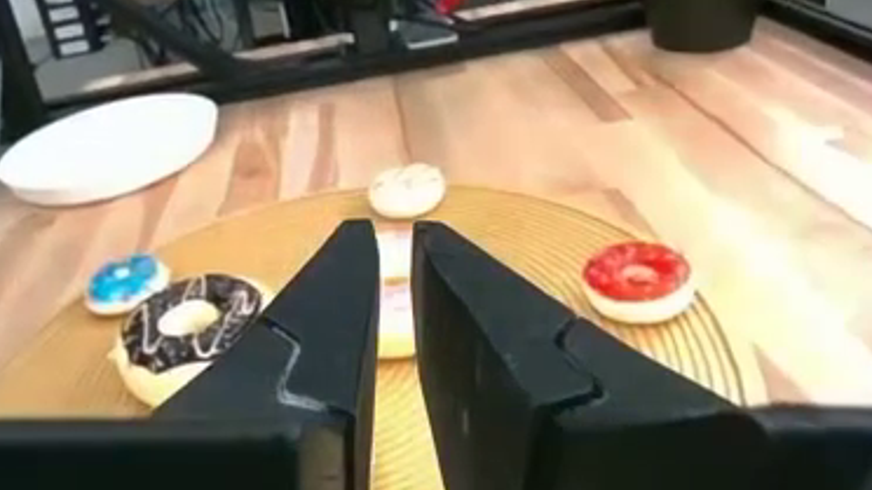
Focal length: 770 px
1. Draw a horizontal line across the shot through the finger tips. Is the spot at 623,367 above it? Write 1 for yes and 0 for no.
0
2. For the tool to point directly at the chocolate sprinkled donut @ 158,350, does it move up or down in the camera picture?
down
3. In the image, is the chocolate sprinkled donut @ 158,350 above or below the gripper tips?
below
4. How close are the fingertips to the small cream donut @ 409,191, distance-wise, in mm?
366
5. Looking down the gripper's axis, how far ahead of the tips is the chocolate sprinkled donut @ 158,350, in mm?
188
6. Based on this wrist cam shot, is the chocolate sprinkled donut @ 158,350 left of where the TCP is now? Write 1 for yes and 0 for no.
1
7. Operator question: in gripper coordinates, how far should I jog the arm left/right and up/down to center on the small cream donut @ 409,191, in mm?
right by 34, down by 144
